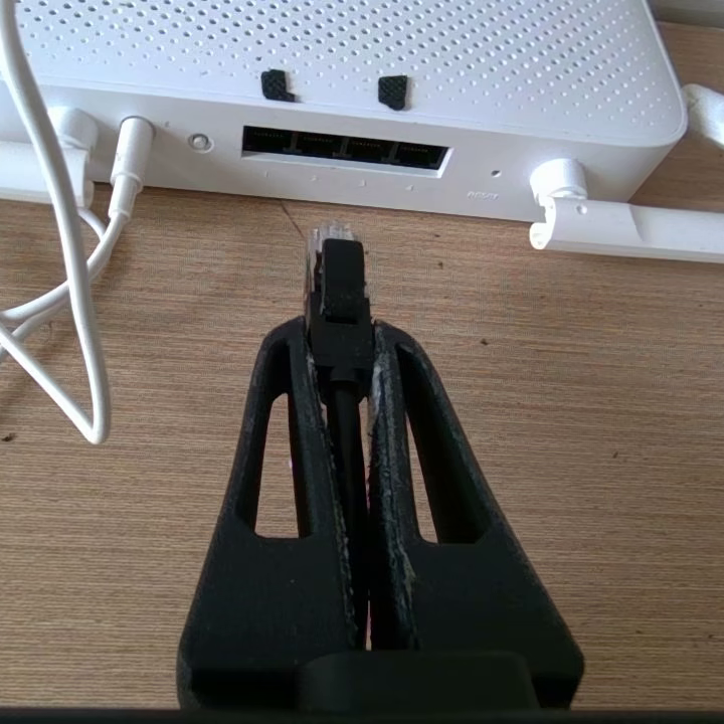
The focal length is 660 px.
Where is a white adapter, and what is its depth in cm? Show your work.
Pixel: (543, 83)
Endpoints: (79, 110), (685, 110)
Apparent size = 685 − 79 = 606 px
Actual size ≈ 15.8 cm
Distance = focal length × actual size ÷ apparent size = 660 × 15.8 ÷ 606 = 17.2 cm
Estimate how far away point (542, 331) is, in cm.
17.3
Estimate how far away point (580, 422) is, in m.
0.16
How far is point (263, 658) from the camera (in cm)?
6.9
